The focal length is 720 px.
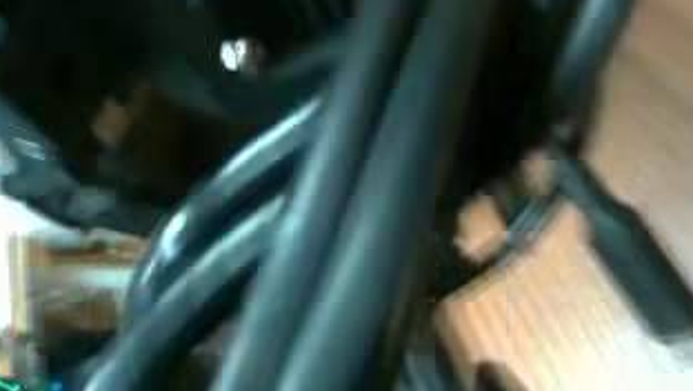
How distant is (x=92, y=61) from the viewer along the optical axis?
0.359 feet

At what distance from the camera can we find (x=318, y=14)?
115mm

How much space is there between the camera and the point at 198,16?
111mm

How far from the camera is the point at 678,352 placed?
25.0 cm

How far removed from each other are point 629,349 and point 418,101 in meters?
0.233

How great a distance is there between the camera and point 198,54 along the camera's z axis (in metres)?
0.117

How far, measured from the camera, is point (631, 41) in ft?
0.877

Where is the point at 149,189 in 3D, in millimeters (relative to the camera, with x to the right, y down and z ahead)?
(-35, -1, 128)

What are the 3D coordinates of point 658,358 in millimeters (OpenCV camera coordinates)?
(110, 57, 256)

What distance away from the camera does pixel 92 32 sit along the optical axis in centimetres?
10.7

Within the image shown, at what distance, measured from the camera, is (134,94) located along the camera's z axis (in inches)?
4.70

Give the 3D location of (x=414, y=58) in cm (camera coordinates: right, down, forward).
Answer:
(0.6, -1.3, 6.8)

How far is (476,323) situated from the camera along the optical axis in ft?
1.120

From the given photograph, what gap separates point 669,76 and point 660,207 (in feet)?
0.154
